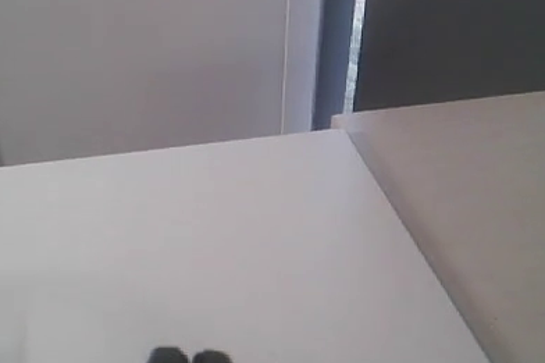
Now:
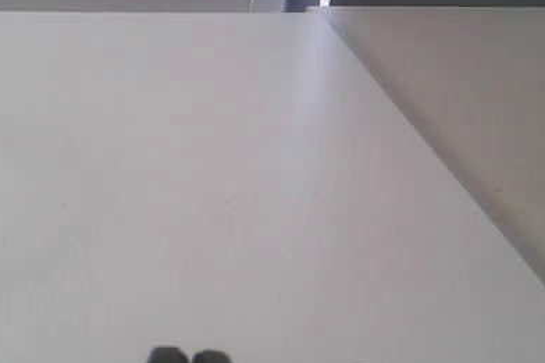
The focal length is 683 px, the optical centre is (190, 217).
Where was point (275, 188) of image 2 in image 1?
[312, 335]
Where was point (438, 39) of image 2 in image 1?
[449, 146]
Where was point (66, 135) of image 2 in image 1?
[141, 294]
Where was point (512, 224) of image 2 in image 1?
[506, 355]
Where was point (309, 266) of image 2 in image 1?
out of view
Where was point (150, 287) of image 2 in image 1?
out of view
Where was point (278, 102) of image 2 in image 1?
[310, 238]
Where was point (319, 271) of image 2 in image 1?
out of view
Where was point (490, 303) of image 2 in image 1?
out of view
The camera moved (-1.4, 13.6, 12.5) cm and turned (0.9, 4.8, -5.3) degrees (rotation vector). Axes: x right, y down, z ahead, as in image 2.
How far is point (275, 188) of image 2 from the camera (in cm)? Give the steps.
Same point in image 1: (312, 335)
Lens distortion: small
Corrected for the turn = (312, 335) rotated by (-0.9, -4.8, 5.3) degrees = (242, 353)
Disparity in y = 353 - 188 = 165 px
Pixels from centre = 353 - 217 = 136 px
Depth = (focal length * move down - pixels from centre * move ahead) / disparity = (683 * 13.6 - 136 * 12.5) / 165 = (9288.8 - 1700) / 165 = 7588.8 / 165 = 46.0 cm
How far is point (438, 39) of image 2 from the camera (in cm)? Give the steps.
Same point in image 1: (449, 146)
Lens distortion: small
Corrected for the turn = (449, 146) rotated by (-0.9, -4.8, 5.3) degrees = (390, 180)
Disparity in y = 180 - 39 = 141 px
Pixels from centre = 180 - 217 = -37 px
Depth = (focal length * move down - pixels from centre * move ahead) / disparity = (683 * 13.6 - (-37) * 12.5) / 141 = (9288.8 - (-462.5)) / 141 = 9751.3 / 141 = 69.2 cm
